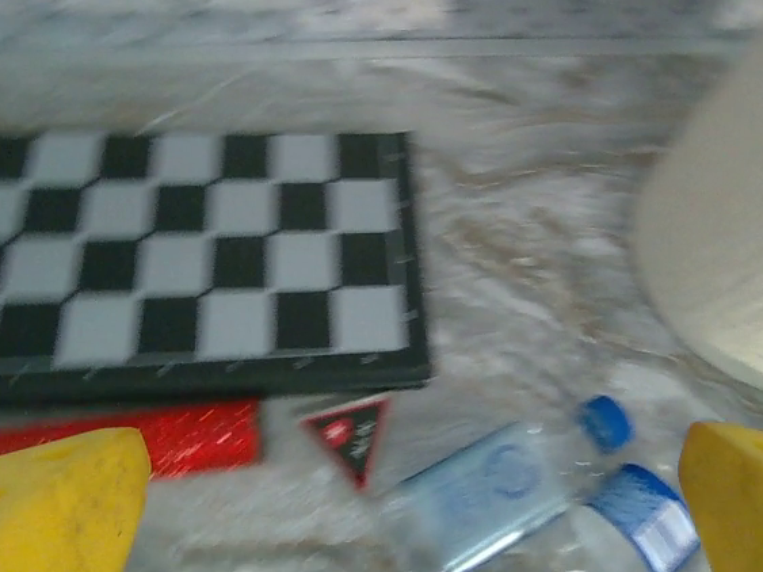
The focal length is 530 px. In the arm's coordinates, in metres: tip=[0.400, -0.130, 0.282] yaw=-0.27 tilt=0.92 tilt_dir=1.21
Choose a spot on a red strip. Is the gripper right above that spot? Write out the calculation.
Red strip: at (187, 434)
Going straight down, the gripper lands at: (361, 502)
Error right in the image: about -0.100 m
Error up in the image: about 0.031 m
Image right, in the arm's axes = (cos(yaw), sin(yaw)) = (cos(-0.27), sin(-0.27)) = (0.964, -0.267)
Image up, in the arm's axes = (-sin(yaw), cos(yaw)) = (0.267, 0.964)
Move = error right * image right + error up * image up = -0.100 * (0.964, -0.267) + 0.031 * (0.267, 0.964) = (-0.088, 0.057) m
Goal = tip + move = (0.400, -0.130) + (-0.088, 0.057) = (0.312, -0.073) m
Length of the move = sqrt((-0.088)^2 + 0.057^2) = 0.105 m
Lined up (within 0.02 m)? 0.105 >= 0.02, so no
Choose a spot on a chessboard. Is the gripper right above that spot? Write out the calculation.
Chessboard: at (194, 255)
Going straight down, the gripper lands at: (361, 502)
Error right in the image: about -0.113 m
Error up in the image: about 0.139 m
Image right, in the arm's axes = (cos(yaw), sin(yaw)) = (cos(-0.27), sin(-0.27)) = (0.964, -0.267)
Image up, in the arm's axes = (-sin(yaw), cos(yaw)) = (0.267, 0.964)
Move = error right * image right + error up * image up = -0.113 * (0.964, -0.267) + 0.139 * (0.267, 0.964) = (-0.072, 0.164) m
Goal = tip + move = (0.400, -0.130) + (-0.072, 0.164) = (0.328, 0.034) m
Length of the move = sqrt((-0.072)^2 + 0.164^2) = 0.179 m
Lined up (within 0.02 m)? 0.179 >= 0.02, so no
